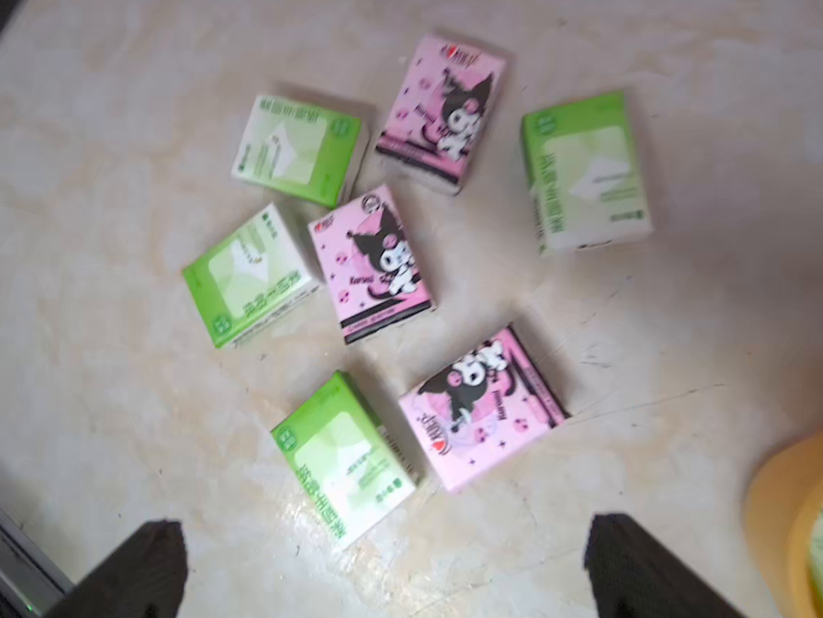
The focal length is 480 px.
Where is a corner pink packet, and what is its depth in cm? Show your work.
Pixel: (378, 288)
Endpoints: (342, 205), (390, 324)
Size in the image = √((390 - 342)² + (324 - 205)²) = 128 px
Physical size ≈ 7.1 cm
Depth = focal length · physical size / size in the image = 480 · 7.1 / 128 = 26.6 cm
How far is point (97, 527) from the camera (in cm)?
31.5
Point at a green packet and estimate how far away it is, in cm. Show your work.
Pixel: (349, 467)
Endpoints: (301, 484), (384, 433)
Size in the image = √((384 - 301)² + (484 - 433)²) = 97 px
Physical size ≈ 5.4 cm
Depth = focal length · physical size / size in the image = 480 · 5.4 / 97 = 26.7 cm
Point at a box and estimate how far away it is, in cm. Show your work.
Pixel: (584, 176)
Endpoints: (571, 104), (598, 246)
Size in the image = √((598 - 571)² + (246 - 104)²) = 145 px
Physical size ≈ 7.3 cm
Depth = focal length · physical size / size in the image = 480 · 7.3 / 145 = 24.2 cm
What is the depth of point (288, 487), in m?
0.291
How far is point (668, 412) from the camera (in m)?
0.251
